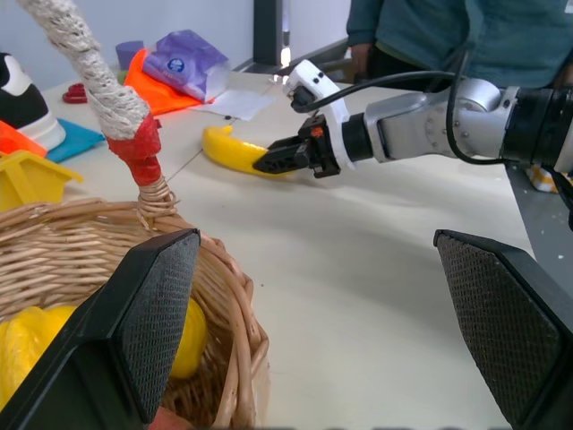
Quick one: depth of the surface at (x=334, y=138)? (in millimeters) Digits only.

346

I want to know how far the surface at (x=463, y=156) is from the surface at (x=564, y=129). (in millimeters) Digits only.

69

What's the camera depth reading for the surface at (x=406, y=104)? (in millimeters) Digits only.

313

